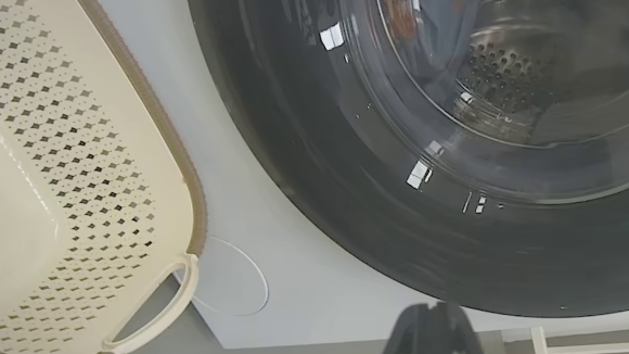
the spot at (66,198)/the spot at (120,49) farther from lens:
spot at (66,198)
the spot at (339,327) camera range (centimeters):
55.6
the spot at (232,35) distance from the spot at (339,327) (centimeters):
31.1
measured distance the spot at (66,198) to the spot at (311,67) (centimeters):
27.4
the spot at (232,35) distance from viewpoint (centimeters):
39.4
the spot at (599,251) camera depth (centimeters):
36.9
